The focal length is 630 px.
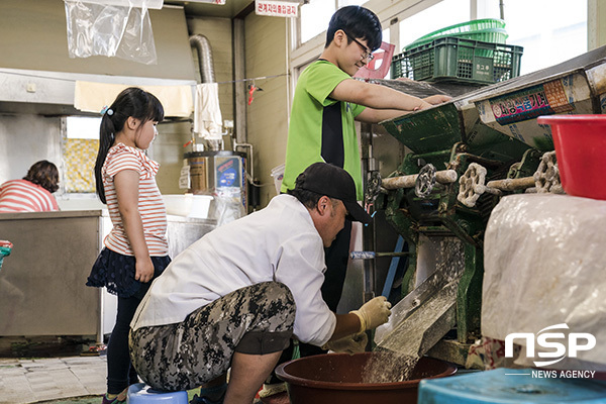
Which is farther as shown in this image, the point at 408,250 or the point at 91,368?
the point at 91,368

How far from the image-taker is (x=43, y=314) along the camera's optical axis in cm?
459

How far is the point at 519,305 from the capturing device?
1.16m

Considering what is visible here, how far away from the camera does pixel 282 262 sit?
2.08 m

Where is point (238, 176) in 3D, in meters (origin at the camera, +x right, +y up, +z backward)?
(-0.77, 0.31, -7.53)

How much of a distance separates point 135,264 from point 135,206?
0.78 feet

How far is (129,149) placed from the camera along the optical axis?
2643 millimetres

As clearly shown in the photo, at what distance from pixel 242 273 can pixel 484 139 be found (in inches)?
44.7

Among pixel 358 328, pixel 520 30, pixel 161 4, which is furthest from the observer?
pixel 161 4

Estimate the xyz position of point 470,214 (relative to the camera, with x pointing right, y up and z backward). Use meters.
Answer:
(0.66, -0.05, -2.48)

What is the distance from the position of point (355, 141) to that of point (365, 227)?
1.68 ft

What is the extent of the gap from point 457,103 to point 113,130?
1.44m

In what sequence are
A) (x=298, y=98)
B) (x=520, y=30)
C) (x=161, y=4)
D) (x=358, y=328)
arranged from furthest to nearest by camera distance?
(x=161, y=4), (x=520, y=30), (x=298, y=98), (x=358, y=328)

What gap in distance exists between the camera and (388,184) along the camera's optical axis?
9.25 feet

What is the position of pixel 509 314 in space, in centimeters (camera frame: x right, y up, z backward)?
(39, -21, -118)

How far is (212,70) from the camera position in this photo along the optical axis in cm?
814

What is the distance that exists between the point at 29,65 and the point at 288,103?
282 cm

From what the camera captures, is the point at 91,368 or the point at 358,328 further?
the point at 91,368

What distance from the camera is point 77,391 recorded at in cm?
322

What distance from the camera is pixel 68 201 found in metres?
7.55

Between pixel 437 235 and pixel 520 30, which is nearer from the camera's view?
pixel 437 235

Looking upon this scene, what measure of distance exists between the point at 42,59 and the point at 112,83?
0.76 m

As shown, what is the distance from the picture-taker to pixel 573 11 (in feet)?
11.0
